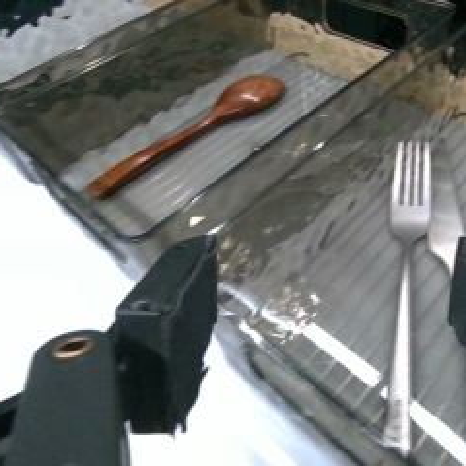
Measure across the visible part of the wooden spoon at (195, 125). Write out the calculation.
Physical span ≈ 16.9 cm
Edges: (92, 183), (279, 79)
Apparent span = √((279 − 92)² + (183 − 79)²) = 214 px
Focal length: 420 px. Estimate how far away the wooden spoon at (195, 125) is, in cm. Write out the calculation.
Distance = focal length × physical span ÷ apparent span = 420 × 16.9 ÷ 214 = 33.2 cm
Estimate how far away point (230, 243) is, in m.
0.18
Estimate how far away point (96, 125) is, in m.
0.32
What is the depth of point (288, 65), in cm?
38.9
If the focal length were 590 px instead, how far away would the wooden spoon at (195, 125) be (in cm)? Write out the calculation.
Distance = focal length × physical span ÷ apparent span = 590 × 16.9 ÷ 214 = 46.6 cm
